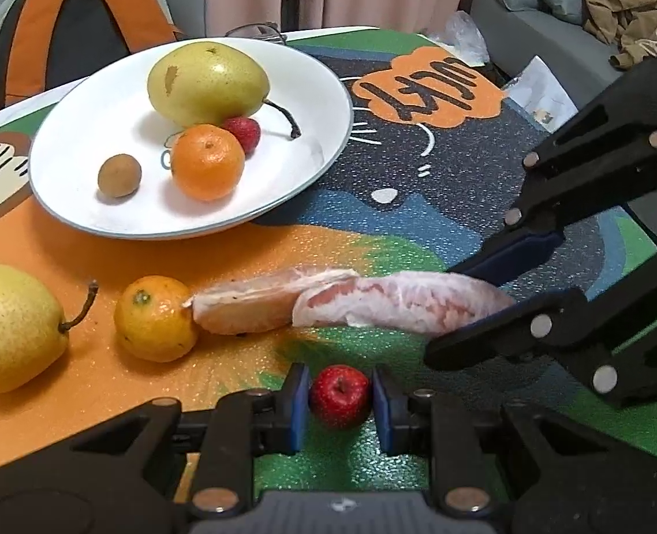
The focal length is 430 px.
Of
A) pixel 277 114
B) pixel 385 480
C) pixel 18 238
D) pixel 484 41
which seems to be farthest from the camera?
pixel 484 41

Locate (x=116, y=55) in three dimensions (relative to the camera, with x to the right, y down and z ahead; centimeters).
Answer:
(-29.3, -29.2, 48.9)

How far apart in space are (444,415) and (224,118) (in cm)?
22.6

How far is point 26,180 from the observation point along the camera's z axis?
0.26m

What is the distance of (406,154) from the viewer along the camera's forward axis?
11.54 inches

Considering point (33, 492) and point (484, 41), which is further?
point (484, 41)

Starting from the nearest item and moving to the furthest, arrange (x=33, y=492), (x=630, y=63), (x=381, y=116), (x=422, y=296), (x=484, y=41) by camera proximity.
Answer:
(x=33, y=492)
(x=422, y=296)
(x=381, y=116)
(x=630, y=63)
(x=484, y=41)

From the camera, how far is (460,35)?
1664mm

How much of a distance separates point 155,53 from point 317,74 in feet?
0.44

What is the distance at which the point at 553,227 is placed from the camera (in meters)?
0.14

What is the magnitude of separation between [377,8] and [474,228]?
166.9 cm

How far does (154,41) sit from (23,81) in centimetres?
19.7

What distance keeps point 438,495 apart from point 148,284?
15.2cm

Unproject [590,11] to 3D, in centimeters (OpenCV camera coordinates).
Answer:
(111.4, -111.1, 135.1)

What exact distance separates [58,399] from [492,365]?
0.22m

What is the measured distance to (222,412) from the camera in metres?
0.10

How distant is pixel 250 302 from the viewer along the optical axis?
0.572ft

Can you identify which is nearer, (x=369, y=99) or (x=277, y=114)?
(x=277, y=114)

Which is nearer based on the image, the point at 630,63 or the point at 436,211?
the point at 436,211

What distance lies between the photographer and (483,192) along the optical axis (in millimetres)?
278

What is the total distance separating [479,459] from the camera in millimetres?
75

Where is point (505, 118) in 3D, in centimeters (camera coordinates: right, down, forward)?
(15.4, -13.1, 33.8)

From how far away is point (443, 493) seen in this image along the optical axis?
63 mm
